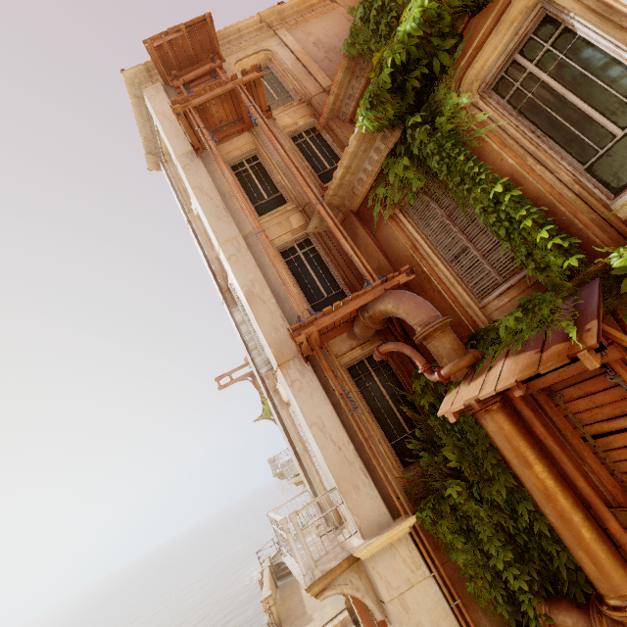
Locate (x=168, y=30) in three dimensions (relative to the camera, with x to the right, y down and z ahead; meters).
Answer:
(-4.57, -8.93, 9.91)

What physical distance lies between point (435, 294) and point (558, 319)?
247 cm

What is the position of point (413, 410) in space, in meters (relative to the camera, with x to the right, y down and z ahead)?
(2.32, 2.25, 7.23)

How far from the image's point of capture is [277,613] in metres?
13.4

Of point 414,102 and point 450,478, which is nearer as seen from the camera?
point 414,102

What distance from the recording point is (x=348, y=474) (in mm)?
6406

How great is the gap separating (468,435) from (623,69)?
5.66 m

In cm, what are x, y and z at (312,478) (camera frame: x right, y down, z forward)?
(-4, 450, 854)

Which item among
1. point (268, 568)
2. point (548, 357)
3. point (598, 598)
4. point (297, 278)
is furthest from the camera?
point (268, 568)

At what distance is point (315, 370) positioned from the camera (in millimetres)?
7336

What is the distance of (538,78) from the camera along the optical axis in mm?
4516

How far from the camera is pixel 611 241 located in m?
3.98

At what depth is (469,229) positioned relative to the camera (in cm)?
581

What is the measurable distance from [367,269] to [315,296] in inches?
91.3

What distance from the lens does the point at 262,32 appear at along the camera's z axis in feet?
39.3

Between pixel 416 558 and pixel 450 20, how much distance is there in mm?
8791

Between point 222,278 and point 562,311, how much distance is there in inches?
373

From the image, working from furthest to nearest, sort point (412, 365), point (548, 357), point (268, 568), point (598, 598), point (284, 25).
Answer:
point (268, 568), point (284, 25), point (412, 365), point (598, 598), point (548, 357)

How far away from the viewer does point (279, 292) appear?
8.15 m

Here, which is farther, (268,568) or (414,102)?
(268,568)

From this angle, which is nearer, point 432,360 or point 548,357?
point 548,357

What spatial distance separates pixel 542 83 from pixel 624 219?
2.27 m

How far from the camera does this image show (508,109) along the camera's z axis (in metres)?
4.84
